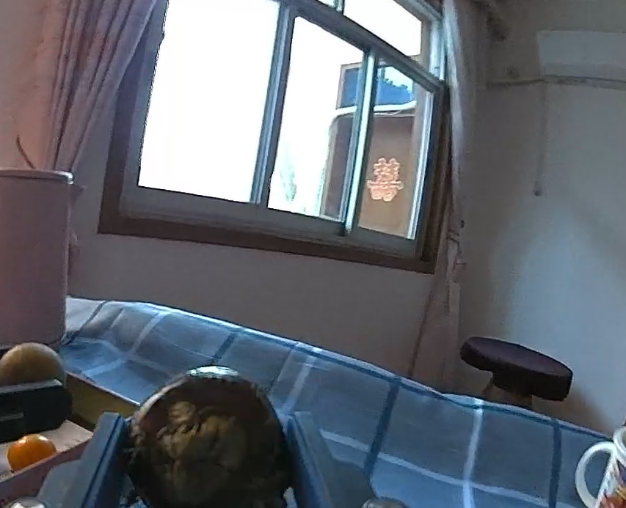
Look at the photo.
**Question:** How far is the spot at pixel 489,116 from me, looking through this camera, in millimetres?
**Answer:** about 2658 millimetres

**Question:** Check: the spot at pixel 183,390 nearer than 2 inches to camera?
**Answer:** no

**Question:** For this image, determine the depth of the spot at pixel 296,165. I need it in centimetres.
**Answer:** about 187.2 centimetres

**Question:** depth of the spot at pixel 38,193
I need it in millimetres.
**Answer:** about 445 millimetres

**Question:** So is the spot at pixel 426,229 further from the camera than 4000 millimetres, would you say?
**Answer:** no

